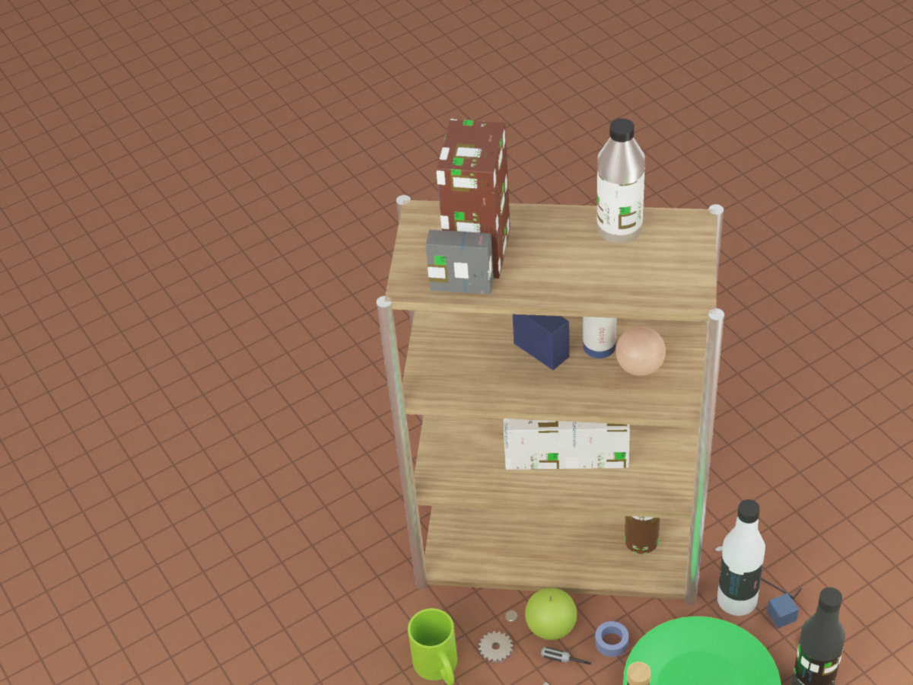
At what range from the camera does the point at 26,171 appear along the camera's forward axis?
3.173 m

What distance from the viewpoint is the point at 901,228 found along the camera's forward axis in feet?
9.578

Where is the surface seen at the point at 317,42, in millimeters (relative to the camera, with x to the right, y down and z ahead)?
(-297, -643, 3403)

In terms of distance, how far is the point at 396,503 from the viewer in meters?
2.565

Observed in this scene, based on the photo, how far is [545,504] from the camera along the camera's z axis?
2.274 metres

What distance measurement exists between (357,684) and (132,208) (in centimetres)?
116.6

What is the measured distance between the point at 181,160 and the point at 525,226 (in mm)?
1289

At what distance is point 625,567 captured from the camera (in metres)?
2.441

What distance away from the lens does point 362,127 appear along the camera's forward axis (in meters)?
3.204

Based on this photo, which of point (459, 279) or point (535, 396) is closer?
point (459, 279)

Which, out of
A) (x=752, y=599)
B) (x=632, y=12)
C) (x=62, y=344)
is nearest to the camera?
(x=752, y=599)

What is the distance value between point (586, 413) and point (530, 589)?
1.415 ft

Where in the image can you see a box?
(564, 444)

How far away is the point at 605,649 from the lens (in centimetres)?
234.2

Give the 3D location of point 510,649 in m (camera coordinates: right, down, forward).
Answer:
(0.081, 0.456, 2.361)

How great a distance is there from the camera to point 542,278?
2.002 meters

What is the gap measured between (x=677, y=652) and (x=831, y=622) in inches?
10.88

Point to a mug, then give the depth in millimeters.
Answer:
(433, 645), 2379 millimeters

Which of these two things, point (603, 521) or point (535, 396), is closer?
point (535, 396)
